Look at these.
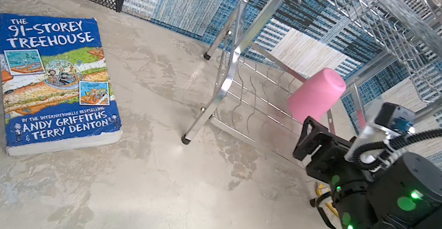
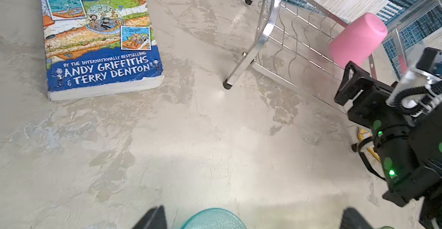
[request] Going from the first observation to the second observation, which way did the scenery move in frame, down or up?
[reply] up
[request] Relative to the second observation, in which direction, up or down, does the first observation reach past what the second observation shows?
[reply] up
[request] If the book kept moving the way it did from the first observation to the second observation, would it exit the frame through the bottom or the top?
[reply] the top
